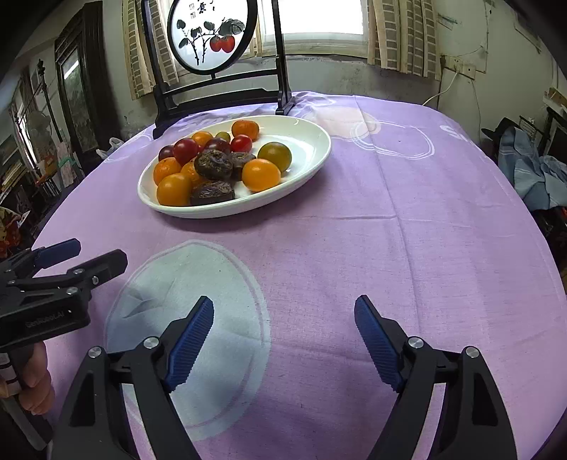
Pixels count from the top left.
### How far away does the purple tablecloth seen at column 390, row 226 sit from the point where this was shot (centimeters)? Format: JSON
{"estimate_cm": 19}

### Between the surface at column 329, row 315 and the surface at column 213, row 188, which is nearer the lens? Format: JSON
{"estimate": "surface at column 329, row 315"}

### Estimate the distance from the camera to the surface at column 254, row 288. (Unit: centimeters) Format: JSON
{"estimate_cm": 16}

